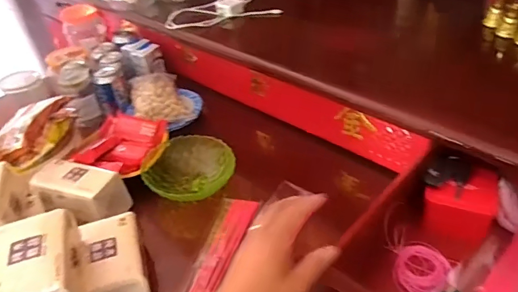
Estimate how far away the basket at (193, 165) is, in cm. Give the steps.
Endpoints: (140, 173), (234, 173)
True size ≈ 16.9 cm
Apparent size = 234 − 140 = 94 px
Focal length ≈ 420 px
Depth = focal length × true size ÷ apparent size = 420 × 16.9 ÷ 94 = 75.5 cm
